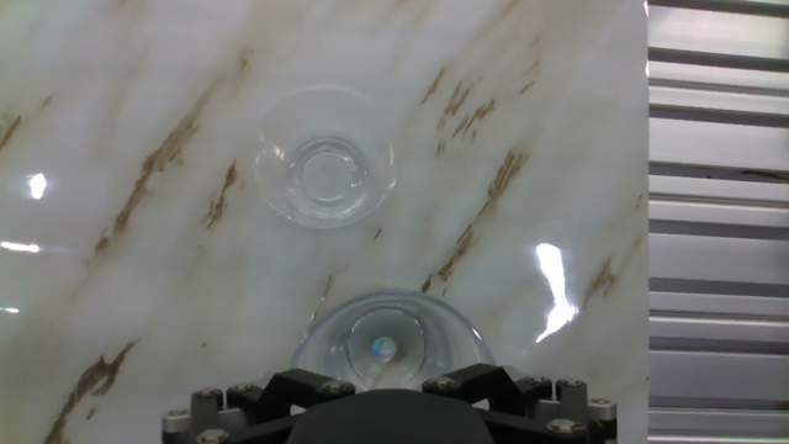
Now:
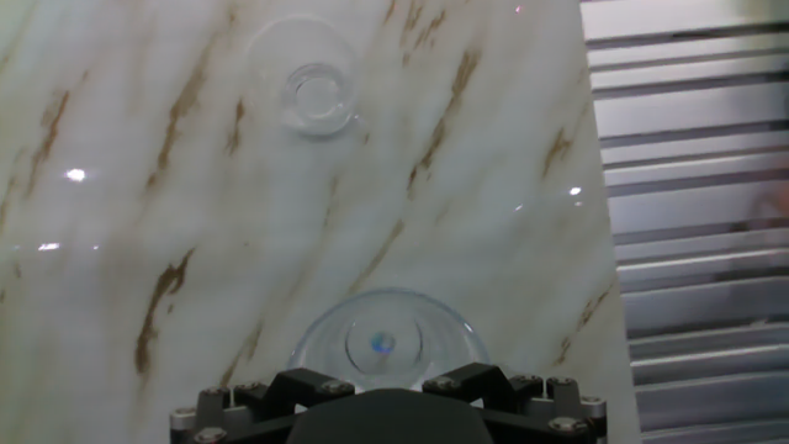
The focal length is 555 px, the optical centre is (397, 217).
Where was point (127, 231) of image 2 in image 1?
[59, 302]
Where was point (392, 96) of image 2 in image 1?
[417, 189]
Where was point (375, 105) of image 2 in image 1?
[395, 195]
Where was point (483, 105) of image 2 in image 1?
[522, 216]
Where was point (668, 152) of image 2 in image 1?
[725, 305]
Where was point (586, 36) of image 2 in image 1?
[649, 157]
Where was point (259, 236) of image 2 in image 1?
[226, 333]
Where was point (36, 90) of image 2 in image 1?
out of view
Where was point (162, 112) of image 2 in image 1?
[133, 162]
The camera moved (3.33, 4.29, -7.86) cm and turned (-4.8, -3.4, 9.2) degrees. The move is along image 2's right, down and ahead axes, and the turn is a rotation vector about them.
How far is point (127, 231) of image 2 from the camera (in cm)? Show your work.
Match in image 1: (59, 302)
Lens distortion: small
With the camera's turn undone = (59, 302) rotated by (4.8, 3.4, -9.2) degrees = (120, 301)
Parallax in y = 301 - 231 = 70 px
Pixels from centre = 301 - 217 = 84 px
Depth = (focal length * move down - pixels from centre * move ahead) / parallax = (555 * 4.29 - 84 * (-7.86)) / 70 = (2380.95 - (-660.24)) / 70 = 3041.19 / 70 = 43.4 cm
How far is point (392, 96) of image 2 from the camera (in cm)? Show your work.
Match in image 1: (417, 189)
Lens distortion: small
With the camera's turn undone = (417, 189) rotated by (4.8, 3.4, -9.2) degrees = (442, 137)
Parallax in x = 442 - 392 = 50 px
Pixels from centre = 442 - 397 = 45 px
Depth = (focal length * move right - pixels from centre * move ahead) / parallax = (555 * 3.33 - 45 * (-7.86)) / 50 = (1848.15 - (-353.7)) / 50 = 2201.85 / 50 = 44.0 cm
